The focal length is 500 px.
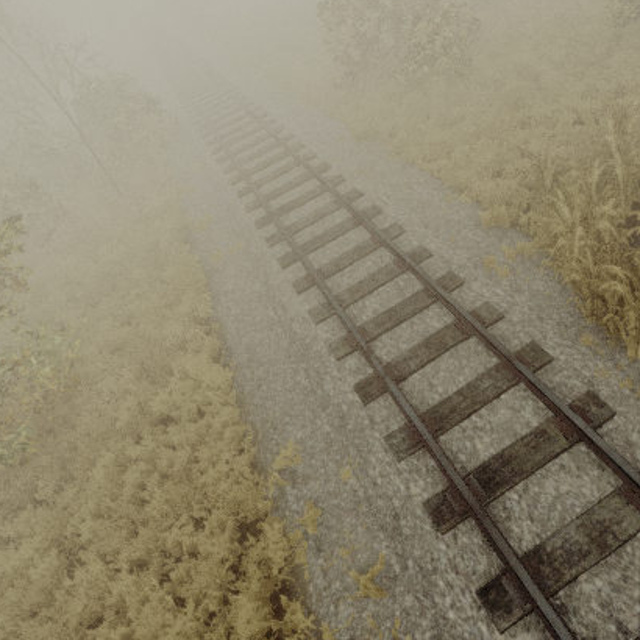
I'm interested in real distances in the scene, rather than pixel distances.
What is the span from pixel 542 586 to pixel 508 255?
5.05 meters

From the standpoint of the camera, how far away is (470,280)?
8.24 metres

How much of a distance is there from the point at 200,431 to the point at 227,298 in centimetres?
309

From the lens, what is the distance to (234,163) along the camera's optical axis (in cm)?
1497

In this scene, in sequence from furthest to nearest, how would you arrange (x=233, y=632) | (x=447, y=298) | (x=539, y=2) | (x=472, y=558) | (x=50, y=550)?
(x=539, y=2), (x=50, y=550), (x=447, y=298), (x=233, y=632), (x=472, y=558)

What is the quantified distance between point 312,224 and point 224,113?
11.1 metres

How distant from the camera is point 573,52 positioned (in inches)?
534

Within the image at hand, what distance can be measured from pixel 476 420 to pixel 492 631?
7.36 ft

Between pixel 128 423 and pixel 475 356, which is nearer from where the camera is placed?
pixel 475 356

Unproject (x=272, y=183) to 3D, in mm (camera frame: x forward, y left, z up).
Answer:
(13581, 1297, 3846)

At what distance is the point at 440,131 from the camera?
12.7 metres

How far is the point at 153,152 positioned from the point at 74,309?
29.5 ft

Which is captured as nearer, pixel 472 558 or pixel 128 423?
pixel 472 558

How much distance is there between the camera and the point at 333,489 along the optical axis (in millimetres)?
6937

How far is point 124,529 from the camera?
26.8 ft

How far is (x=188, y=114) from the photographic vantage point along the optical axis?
21.4 m

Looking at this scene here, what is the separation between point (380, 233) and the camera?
9.70 m

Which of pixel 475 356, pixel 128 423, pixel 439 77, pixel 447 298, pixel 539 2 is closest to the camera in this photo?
pixel 475 356

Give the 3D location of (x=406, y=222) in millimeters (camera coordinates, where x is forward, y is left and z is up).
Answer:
(10024, -1803, 2051)

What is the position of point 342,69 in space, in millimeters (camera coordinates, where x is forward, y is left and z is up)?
(19304, -936, 10334)

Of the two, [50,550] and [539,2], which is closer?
[50,550]
